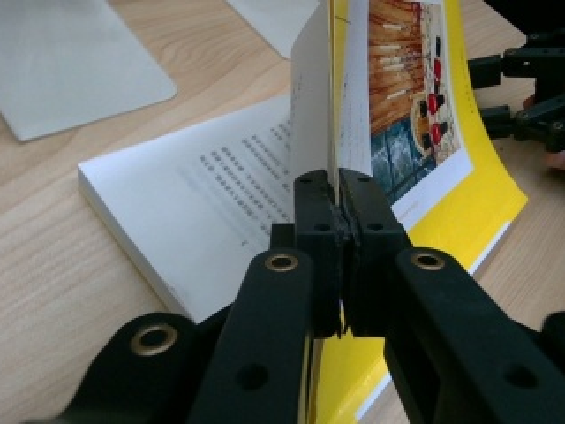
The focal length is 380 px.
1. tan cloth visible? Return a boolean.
False
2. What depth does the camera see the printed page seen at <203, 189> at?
Roughly 19.3 centimetres
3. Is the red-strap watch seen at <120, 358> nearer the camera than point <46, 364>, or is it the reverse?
No red-strap watch in view
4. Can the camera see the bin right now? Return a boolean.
False
